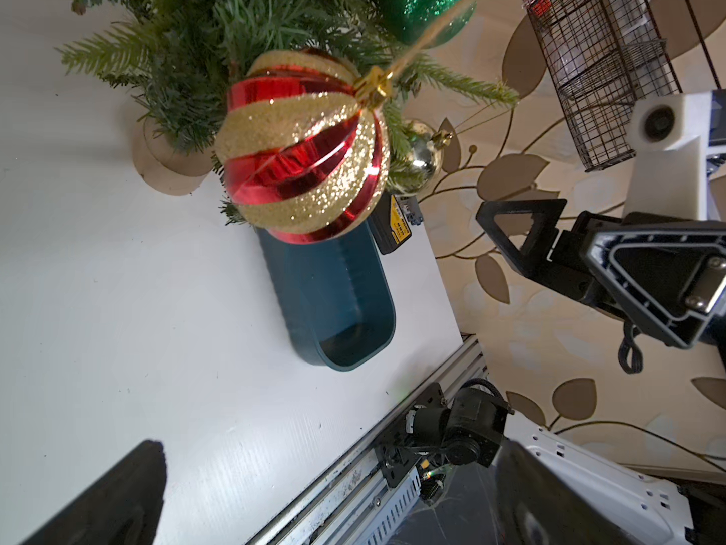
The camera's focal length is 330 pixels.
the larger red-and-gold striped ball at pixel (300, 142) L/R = left
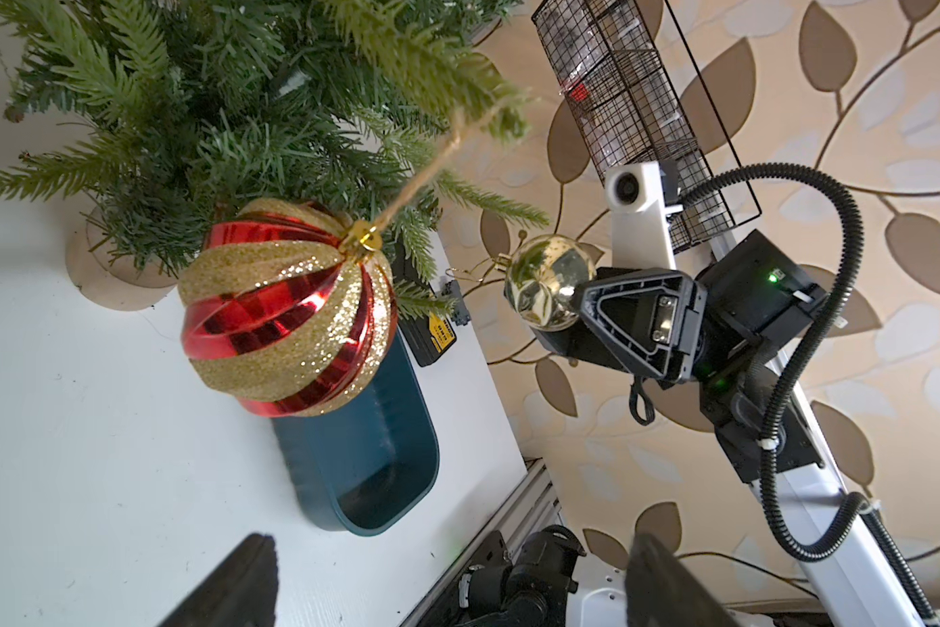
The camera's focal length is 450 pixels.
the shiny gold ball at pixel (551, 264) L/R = right
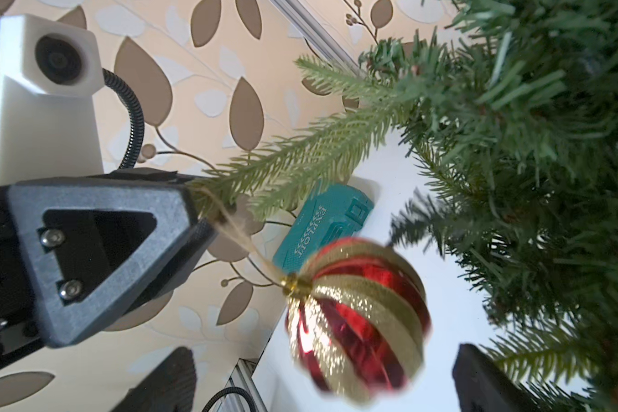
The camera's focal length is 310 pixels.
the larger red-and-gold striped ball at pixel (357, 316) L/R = right
